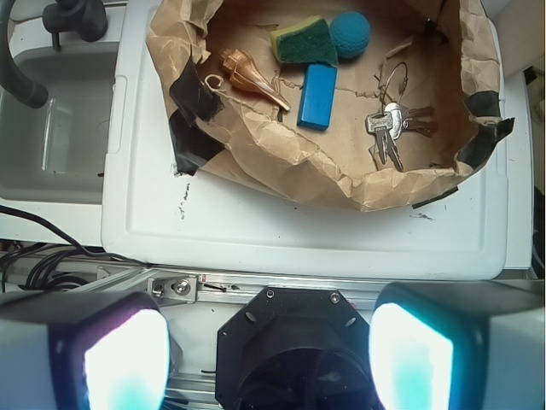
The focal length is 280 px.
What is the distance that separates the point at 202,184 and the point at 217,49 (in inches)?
5.55

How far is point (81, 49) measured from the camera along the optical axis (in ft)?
0.95

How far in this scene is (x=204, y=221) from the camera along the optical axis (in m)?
0.28

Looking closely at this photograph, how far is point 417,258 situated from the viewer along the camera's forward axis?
0.27 m

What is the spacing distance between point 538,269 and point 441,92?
8.59 inches

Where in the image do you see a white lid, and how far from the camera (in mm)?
(299, 231), 275 mm

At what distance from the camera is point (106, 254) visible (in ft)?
0.90

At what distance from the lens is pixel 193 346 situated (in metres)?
0.27

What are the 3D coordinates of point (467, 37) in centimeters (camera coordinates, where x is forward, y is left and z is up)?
(18.1, -14.7, 12.2)

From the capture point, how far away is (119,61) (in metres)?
0.28

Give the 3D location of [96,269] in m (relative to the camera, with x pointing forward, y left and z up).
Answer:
(0.279, 0.165, -0.061)

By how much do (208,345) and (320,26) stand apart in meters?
0.32

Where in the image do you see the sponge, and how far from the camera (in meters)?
(305,39), 0.252 meters

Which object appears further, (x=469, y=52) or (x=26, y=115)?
(x=26, y=115)

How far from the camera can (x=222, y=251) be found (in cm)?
27.4

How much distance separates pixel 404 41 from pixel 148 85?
0.27 meters

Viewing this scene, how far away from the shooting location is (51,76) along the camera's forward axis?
292 mm

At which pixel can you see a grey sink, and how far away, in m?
(51, 137), 0.291 m

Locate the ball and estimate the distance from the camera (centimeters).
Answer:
(350, 34), 25.3 centimeters

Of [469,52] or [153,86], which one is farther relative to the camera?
[153,86]
